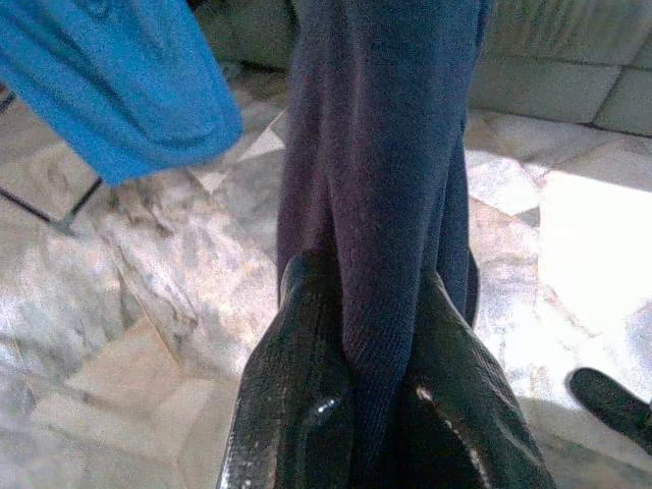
Input: Is the separation between point [582, 236] and the camera under 200 centimeters? (Y/N)
Output: Y
Input: Estimate the camera's range to point [547, 119].
Output: ~95.4 centimeters
Input: Say the depth of point [48, 329].
Output: ~97.8 centimeters
Input: What's the z-distance of point [151, 71] from the camera?
Output: ~76.1 centimeters
Input: Point [43, 404] is how far from the camera?
Output: ~89.4 centimeters
Input: Camera distance of point [66, 447]?
Output: ~84.5 centimeters
Input: Quick one: depth of point [616, 306]?
Output: ~77.3 centimeters
Input: Could you tell me how far apart point [43, 404] and point [547, 119] really are?
Output: ~130.2 centimeters
